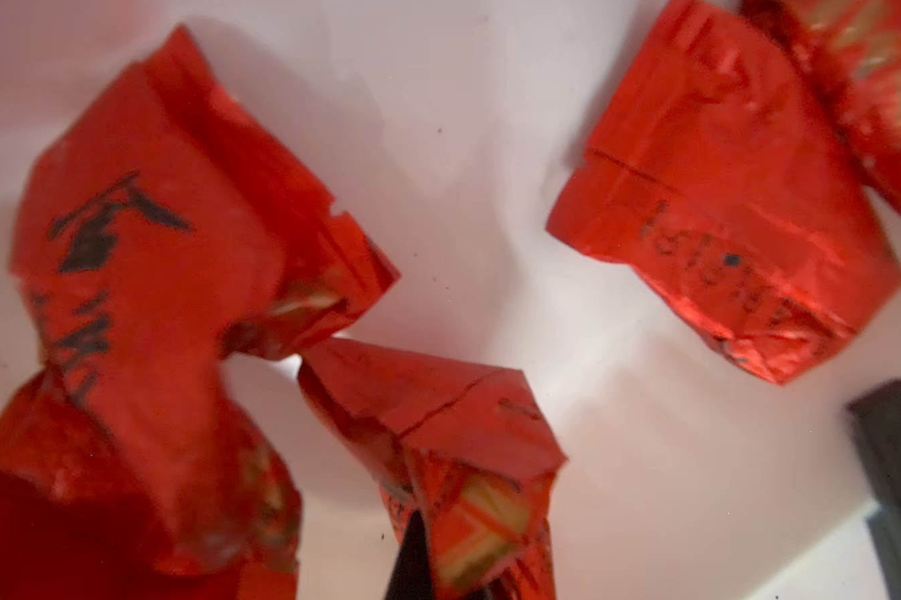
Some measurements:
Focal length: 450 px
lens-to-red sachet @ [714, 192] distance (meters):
0.095
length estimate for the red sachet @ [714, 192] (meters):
0.076
